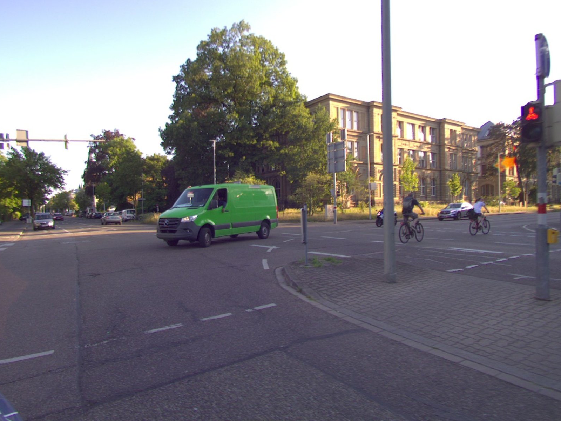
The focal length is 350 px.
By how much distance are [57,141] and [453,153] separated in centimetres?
6470

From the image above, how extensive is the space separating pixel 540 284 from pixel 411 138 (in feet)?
194

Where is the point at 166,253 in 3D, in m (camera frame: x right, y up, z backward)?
(-3.74, -1.34, -11.20)

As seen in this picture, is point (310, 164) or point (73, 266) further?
point (310, 164)

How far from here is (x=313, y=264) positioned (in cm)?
782

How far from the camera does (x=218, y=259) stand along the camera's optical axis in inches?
380

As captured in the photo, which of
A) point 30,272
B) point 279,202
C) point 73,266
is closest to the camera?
point 30,272

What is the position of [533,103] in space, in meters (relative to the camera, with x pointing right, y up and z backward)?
(3.53, 1.45, -5.12)

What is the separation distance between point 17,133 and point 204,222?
14.9m

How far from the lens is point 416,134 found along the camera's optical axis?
61261 mm

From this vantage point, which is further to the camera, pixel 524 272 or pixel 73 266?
pixel 73 266

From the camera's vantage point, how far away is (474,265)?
8.09 meters

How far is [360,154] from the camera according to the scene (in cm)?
5264

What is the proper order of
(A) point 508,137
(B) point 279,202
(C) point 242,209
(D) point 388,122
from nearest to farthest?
(D) point 388,122 < (C) point 242,209 < (B) point 279,202 < (A) point 508,137

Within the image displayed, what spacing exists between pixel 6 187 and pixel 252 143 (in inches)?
1681

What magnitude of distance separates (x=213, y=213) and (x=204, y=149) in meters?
33.3

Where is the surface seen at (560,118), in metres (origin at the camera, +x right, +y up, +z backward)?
(4.05, 1.30, -5.33)

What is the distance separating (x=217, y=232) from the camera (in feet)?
42.6

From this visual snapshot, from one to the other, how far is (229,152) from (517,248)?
4251 centimetres

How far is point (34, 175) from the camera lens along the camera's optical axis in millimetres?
56595

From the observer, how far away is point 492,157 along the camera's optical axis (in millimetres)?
79965

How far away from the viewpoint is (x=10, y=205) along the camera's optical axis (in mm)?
65558
